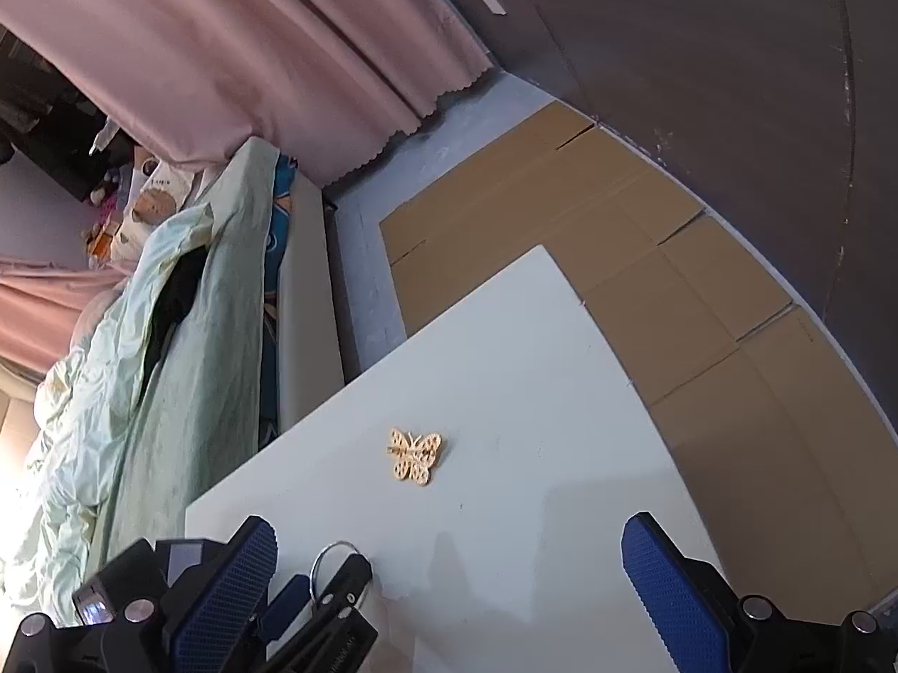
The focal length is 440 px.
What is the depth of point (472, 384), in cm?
25.2
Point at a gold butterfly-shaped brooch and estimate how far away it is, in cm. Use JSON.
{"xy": [416, 455], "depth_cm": 25.3}
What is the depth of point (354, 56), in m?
1.078
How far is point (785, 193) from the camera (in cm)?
40.6
